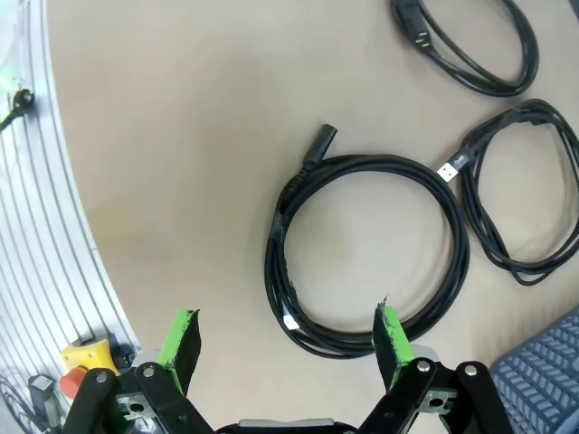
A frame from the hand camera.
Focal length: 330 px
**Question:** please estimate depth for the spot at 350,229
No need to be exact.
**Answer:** roughly 253 mm

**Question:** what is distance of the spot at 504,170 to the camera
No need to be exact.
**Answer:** roughly 251 mm

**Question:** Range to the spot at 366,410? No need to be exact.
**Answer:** roughly 274 mm

